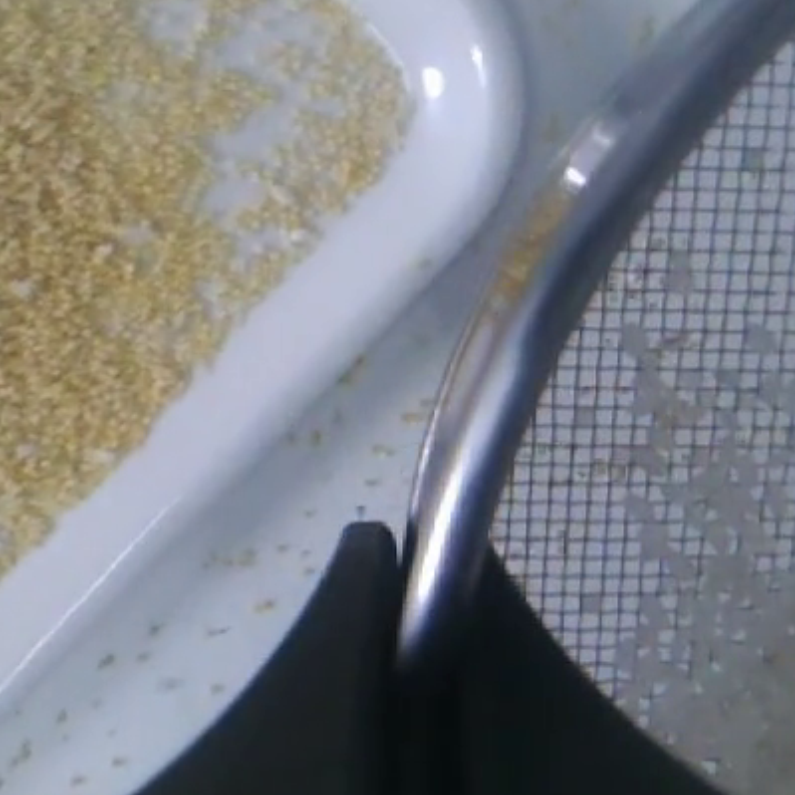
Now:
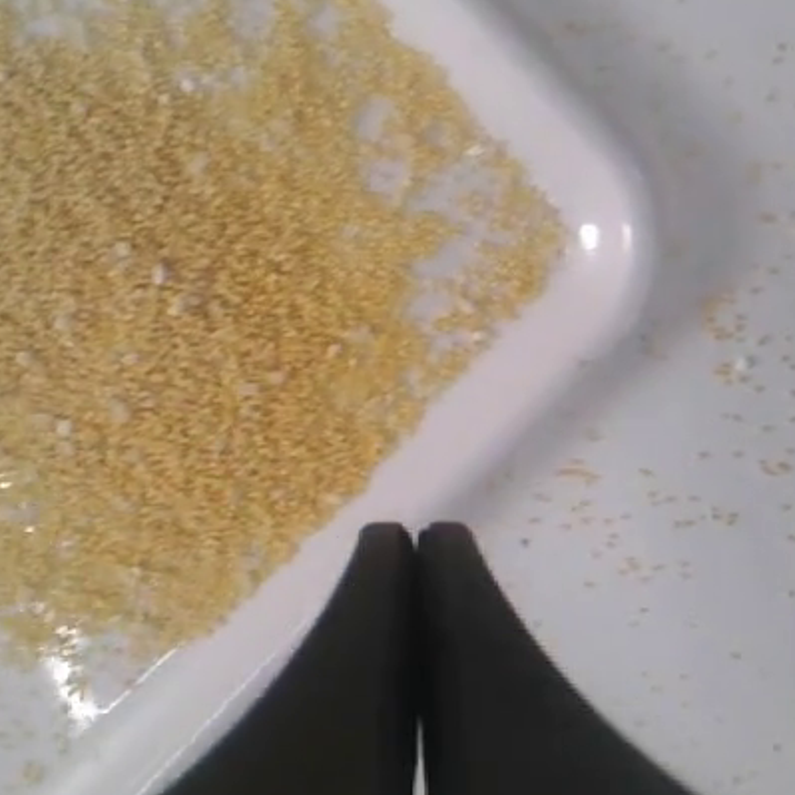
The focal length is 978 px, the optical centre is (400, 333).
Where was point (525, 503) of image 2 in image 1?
[369, 461]
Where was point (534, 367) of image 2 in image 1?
[373, 277]
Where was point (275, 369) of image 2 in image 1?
[21, 278]
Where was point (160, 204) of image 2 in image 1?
out of view
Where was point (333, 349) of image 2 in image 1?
[102, 251]
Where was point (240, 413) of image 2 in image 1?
out of view
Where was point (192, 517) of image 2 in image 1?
out of view
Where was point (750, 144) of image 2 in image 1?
out of view
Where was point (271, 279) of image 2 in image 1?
[15, 154]
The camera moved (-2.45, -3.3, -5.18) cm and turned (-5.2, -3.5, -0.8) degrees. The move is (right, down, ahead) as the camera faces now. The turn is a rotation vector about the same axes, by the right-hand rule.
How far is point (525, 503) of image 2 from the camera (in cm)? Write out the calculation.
Match in image 1: (369, 461)
Lens distortion: small
Corrected for the turn = (369, 461) rotated by (5.2, 3.5, 0.8) degrees = (428, 371)
Shift in y = 371 - 503 = -132 px
Pixels from centre = 371 - 333 = 38 px
Depth = (focal length * move down - pixels from centre * move ahead) / shift = (978 * (-3.3) - 38 * (-5.18)) / (-132) = (-3227.4 - (-196.84)) / (-132) = -3030.56 / (-132) = 23.0 cm
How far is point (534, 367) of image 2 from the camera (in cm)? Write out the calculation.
Match in image 1: (373, 277)
Lens distortion: small
Corrected for the turn = (373, 277) rotated by (5.2, 3.5, 0.8) degrees = (434, 187)
Shift in y = 187 - 367 = -180 px
Pixels from centre = 187 - 333 = -146 px
Depth = (focal length * move down - pixels from centre * move ahead) / shift = (978 * (-3.3) - (-146) * (-5.18)) / (-180) = (-3227.4 - 756.28) / (-180) = -3983.68 / (-180) = 22.1 cm
